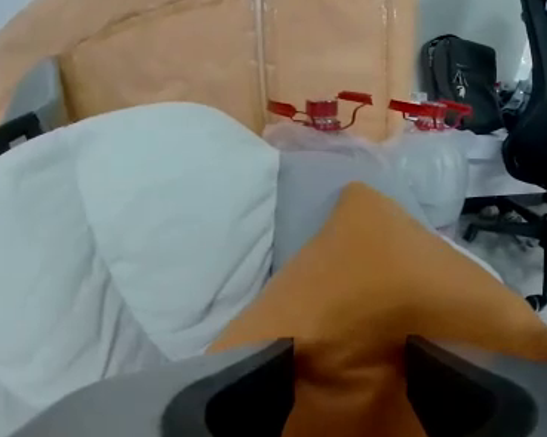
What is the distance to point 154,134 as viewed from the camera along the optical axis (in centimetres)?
24.8

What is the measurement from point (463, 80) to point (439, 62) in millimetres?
110

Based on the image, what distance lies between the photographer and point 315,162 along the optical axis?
283mm

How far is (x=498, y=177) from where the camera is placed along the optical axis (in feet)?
2.06

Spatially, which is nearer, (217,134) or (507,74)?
(217,134)

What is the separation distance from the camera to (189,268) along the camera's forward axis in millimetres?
240

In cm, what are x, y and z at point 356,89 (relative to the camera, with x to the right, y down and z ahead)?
(20.4, -35.6, 53.0)

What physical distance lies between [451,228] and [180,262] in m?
0.59

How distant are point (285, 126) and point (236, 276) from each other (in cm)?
30.9

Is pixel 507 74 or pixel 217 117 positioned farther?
pixel 507 74

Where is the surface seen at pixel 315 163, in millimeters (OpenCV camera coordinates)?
(51, -71, 280)

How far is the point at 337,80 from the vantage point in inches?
20.67

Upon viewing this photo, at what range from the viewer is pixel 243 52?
51.1 cm

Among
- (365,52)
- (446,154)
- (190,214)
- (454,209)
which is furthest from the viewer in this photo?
(365,52)

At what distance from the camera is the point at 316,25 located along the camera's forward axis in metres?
0.46

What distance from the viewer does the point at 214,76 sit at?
54.7 cm

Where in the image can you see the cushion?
(378, 274)

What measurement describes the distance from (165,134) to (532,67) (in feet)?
3.11
